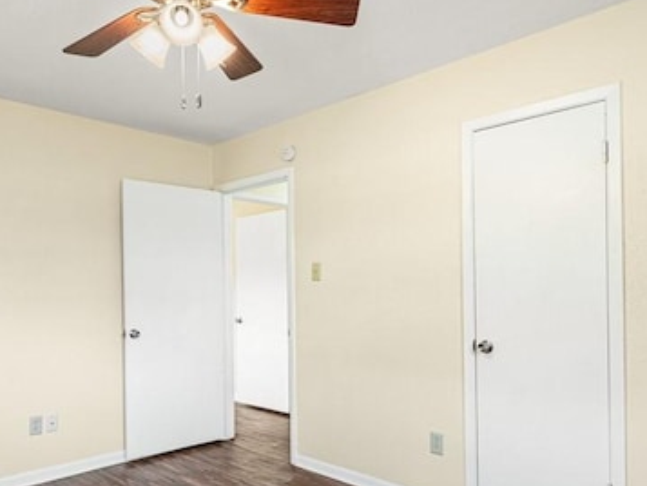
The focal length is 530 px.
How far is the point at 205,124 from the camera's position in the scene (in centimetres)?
398

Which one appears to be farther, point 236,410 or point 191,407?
point 236,410

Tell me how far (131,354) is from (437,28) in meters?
2.90

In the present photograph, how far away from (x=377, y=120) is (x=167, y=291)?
2006 millimetres

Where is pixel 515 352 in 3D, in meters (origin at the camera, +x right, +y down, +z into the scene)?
(0.96, 0.56, 2.70)

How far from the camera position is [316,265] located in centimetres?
366

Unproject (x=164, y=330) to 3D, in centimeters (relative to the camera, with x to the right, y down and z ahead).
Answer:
(-124, 69, 396)

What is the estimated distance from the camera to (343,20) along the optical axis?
1881 millimetres

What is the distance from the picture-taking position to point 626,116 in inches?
97.5

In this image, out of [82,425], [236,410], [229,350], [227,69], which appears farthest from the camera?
[236,410]

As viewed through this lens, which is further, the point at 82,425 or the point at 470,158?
the point at 82,425

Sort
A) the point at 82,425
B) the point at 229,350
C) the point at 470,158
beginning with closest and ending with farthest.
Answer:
the point at 470,158 → the point at 82,425 → the point at 229,350

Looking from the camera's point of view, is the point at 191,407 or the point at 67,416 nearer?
the point at 67,416

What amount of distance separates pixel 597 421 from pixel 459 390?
0.68 meters

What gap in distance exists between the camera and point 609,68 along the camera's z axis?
2.54m

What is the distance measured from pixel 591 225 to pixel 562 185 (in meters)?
0.24

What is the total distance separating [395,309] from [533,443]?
40.6 inches

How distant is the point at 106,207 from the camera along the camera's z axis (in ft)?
12.5

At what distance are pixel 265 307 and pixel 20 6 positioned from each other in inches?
146

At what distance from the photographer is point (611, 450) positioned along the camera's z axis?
2.36 meters

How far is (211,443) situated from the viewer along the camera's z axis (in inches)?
164

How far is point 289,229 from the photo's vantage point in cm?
383

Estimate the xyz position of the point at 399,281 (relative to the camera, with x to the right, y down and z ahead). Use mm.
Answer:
(445, 245, 3193)
